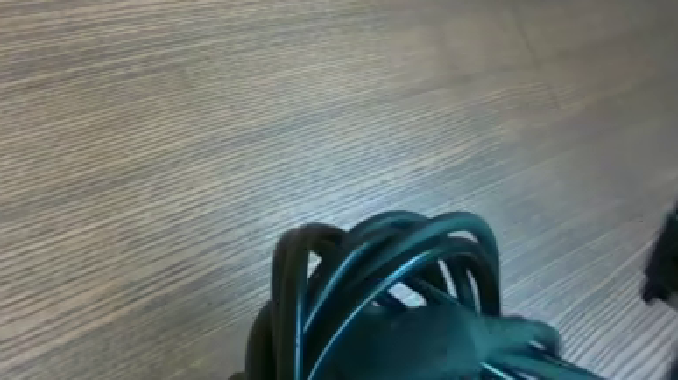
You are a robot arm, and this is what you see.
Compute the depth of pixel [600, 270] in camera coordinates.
Somewhere near 42.1 centimetres.
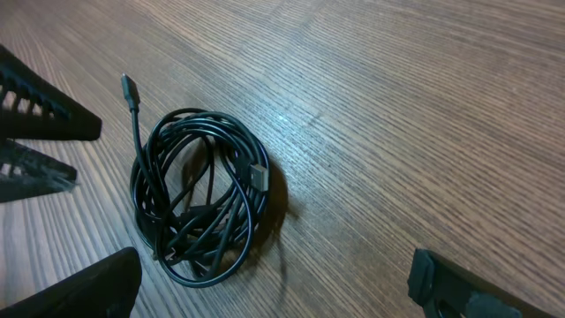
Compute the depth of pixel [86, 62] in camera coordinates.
Somewhere near 33.7 centimetres.
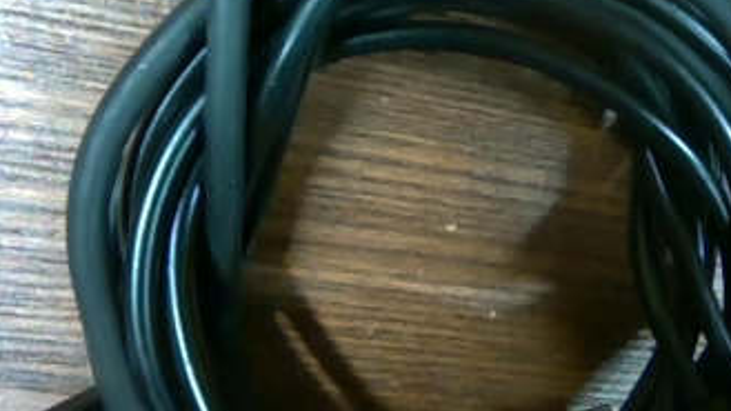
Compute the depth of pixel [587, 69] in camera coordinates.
Somewhere near 9.3 centimetres.
